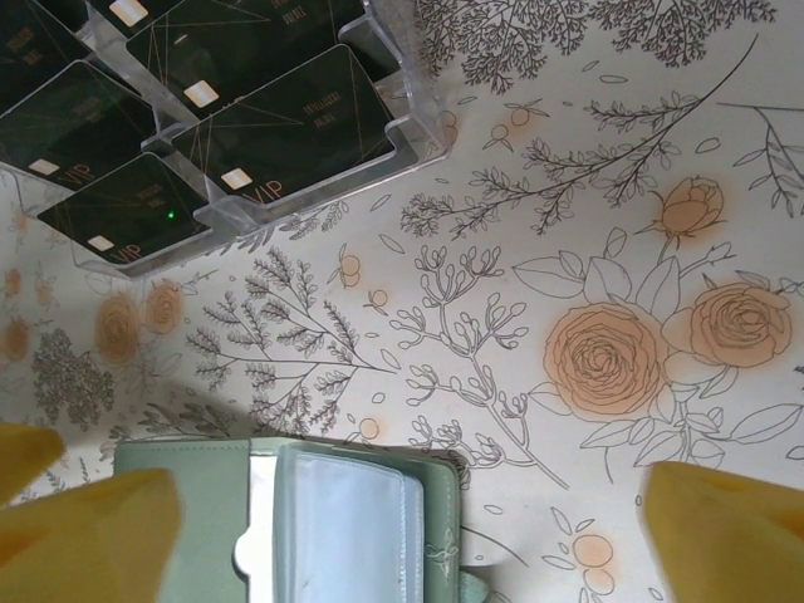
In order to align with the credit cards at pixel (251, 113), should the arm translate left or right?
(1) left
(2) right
(1)
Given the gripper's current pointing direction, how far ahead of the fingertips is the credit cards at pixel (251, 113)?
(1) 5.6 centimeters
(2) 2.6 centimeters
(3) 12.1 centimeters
(3)
